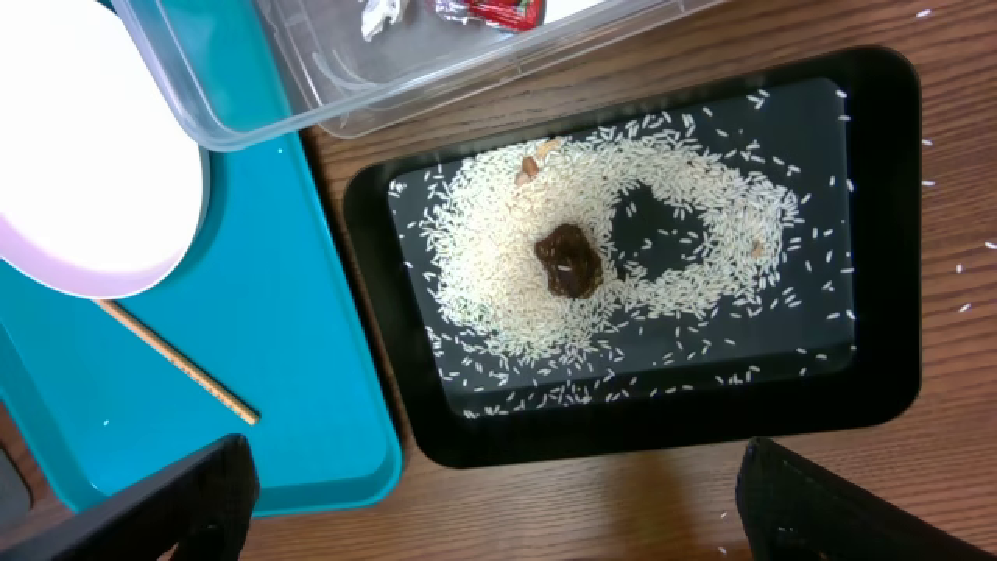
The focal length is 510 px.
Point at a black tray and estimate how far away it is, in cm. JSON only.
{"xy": [860, 396], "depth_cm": 28.4}
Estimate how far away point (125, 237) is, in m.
0.33
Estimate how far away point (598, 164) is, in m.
0.27
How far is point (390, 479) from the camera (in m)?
0.35
